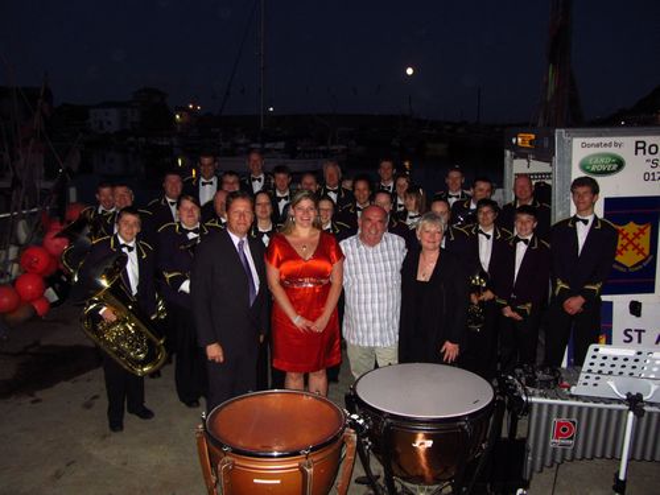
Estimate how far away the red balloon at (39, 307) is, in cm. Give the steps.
Edge pixels: (37, 298), (46, 314)
Real size ≈ 24.4 cm
Apparent size = √((46 − 37)² + (314 − 298)²) = 18 px
Focal length ≈ 580 px
Depth = focal length × real size ÷ apparent size = 580 × 24.4 ÷ 18 = 786.2 cm
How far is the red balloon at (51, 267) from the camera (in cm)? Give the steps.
Edge pixels: (52, 254), (46, 277)
Real size ≈ 32.6 cm
Apparent size = √((52 − 46)² + (277 − 254)²) = 24 px
Depth = focal length × real size ÷ apparent size = 580 × 32.6 ÷ 24 = 787.8 cm
